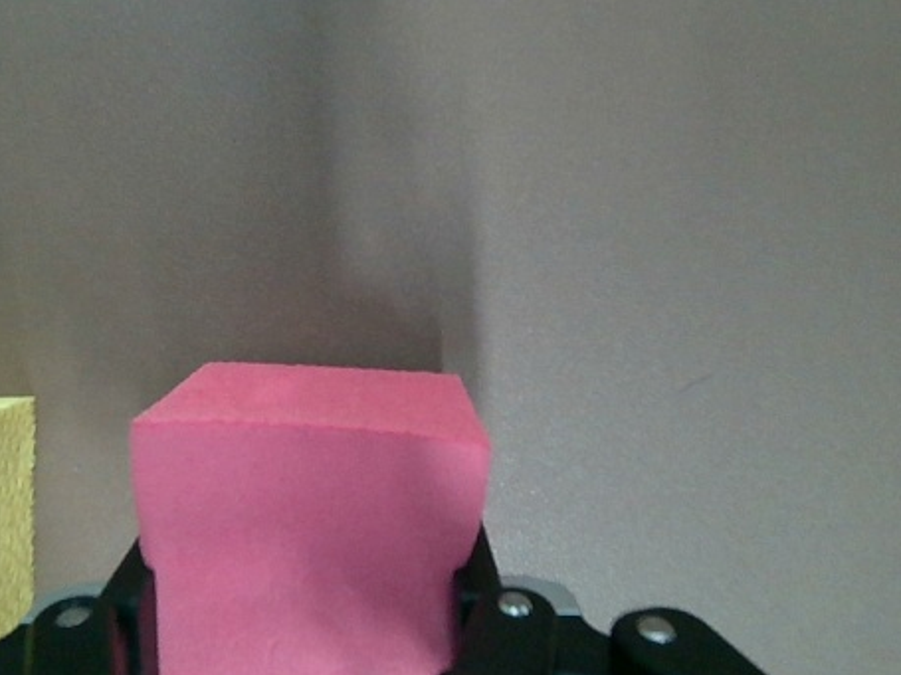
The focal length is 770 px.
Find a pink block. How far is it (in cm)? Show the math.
Pixel: (311, 497)
Edge pixels: (141, 545), (472, 545)
Apparent size = 472 - 141 = 331 px
Real size ≈ 5.5 cm
Depth = focal length × real size / apparent size = 770 × 5.5 / 331 = 12.8 cm
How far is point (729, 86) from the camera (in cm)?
19.9
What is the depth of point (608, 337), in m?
0.196
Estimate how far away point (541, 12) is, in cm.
19.7
